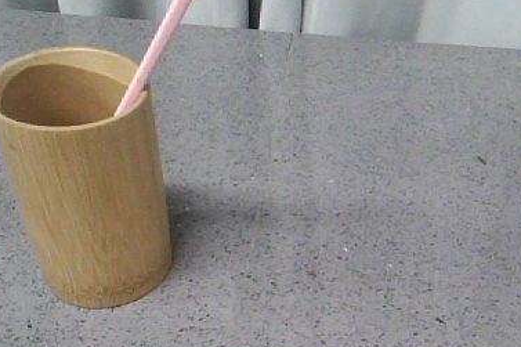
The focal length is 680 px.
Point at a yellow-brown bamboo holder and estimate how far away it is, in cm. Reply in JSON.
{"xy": [84, 165], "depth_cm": 33.1}
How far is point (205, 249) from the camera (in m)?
0.448
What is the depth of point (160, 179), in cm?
38.8
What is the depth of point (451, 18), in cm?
69.4
